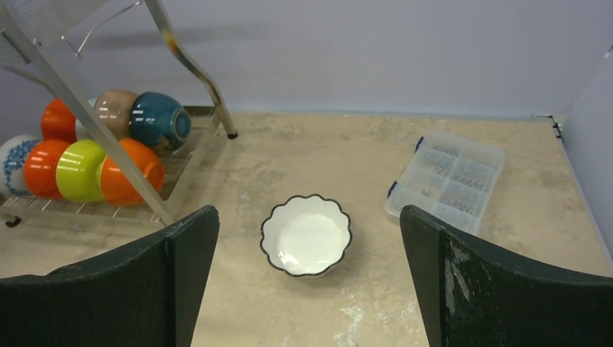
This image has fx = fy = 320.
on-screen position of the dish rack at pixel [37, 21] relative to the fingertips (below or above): above
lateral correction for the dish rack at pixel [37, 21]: left
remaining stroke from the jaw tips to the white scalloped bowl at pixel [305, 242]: 0.154m
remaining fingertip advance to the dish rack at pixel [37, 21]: 0.209m
